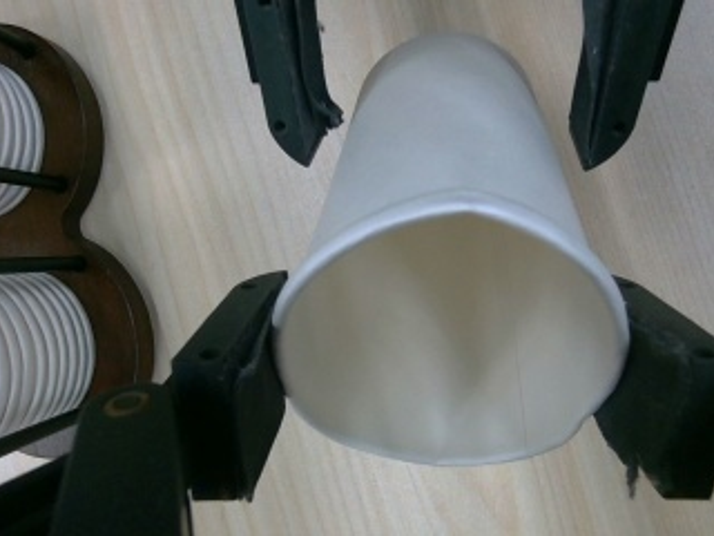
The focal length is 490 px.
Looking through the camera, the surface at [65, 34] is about 23.7 centimetres away.
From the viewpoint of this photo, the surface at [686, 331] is 6.5 centimetres away.
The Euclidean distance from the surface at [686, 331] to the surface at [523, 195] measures 3.1 centimetres.
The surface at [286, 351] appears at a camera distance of 7.8 centimetres.
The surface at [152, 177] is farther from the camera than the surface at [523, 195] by 16.3 centimetres.
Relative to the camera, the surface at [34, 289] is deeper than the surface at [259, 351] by 13.7 centimetres.
